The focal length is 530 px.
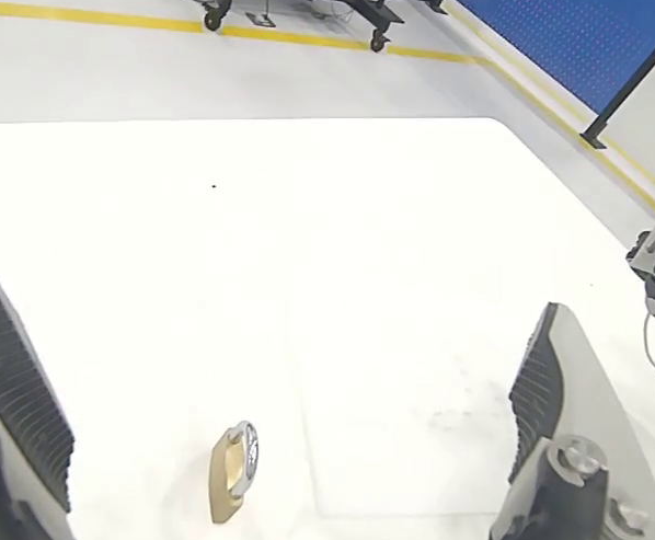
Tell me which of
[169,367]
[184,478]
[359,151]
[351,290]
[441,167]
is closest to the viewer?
[184,478]

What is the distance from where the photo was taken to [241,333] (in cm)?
38.3

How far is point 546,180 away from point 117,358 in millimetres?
678

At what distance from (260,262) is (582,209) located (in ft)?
1.835

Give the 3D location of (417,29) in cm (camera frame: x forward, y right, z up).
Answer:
(340.0, 57.5, 153.7)

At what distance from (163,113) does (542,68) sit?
97.18 inches

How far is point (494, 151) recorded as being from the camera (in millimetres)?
778

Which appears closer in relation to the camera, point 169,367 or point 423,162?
point 169,367

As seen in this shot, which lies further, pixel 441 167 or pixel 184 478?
pixel 441 167

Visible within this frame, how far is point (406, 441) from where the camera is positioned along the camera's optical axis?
38.4 centimetres

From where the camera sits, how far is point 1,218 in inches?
13.98

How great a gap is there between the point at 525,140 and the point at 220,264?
278.5 centimetres

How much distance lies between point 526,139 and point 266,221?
271.8 centimetres

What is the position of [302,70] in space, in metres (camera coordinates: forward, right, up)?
(2.364, -0.111, 0.895)

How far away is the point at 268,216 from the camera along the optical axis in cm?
47.8

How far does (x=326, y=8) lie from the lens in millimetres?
2989

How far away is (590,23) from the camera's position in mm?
2960

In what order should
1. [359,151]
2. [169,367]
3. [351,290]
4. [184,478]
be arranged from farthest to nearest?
[359,151] > [351,290] > [169,367] > [184,478]

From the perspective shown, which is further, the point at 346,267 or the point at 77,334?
the point at 346,267

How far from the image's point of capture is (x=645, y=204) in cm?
294.9

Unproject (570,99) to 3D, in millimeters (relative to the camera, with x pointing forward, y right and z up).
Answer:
(3346, 1505, 1060)

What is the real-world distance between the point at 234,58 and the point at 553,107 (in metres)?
2.146

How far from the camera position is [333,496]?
1.092 feet
